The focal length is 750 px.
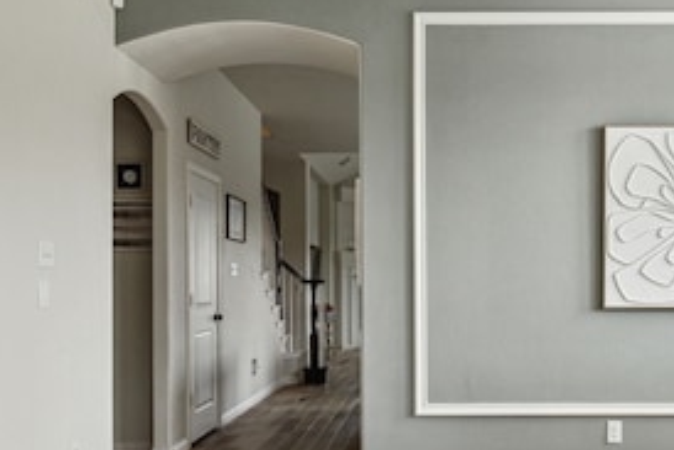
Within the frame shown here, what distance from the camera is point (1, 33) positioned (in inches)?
124

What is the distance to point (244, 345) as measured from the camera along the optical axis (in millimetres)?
6935

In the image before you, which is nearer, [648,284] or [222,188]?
[648,284]

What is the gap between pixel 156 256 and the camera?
5.01m

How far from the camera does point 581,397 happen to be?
12.8 feet

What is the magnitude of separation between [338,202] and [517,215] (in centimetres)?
884

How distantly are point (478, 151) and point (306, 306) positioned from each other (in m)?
5.89

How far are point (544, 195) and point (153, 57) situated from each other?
7.77 feet

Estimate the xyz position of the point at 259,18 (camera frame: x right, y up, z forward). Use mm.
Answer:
(-397, 1111, 4159)

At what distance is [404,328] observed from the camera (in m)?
4.02

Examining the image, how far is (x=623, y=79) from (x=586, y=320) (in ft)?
4.32

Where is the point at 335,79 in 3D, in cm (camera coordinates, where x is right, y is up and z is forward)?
(2, 122, 643)

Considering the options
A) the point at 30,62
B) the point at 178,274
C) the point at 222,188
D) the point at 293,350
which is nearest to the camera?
the point at 30,62

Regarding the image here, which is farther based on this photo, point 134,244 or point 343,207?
point 343,207

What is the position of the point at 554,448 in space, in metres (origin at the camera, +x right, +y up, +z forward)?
(1.17, -1.20, 3.91)

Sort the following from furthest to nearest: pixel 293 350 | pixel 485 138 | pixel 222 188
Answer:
pixel 293 350
pixel 222 188
pixel 485 138

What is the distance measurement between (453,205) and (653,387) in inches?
57.0

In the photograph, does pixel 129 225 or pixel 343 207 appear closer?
pixel 129 225

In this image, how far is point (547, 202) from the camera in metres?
3.95

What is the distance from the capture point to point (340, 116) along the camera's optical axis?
306 inches

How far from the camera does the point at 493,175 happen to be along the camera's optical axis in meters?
3.99

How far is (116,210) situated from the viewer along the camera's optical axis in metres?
5.23

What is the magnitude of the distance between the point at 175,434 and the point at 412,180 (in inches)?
94.2
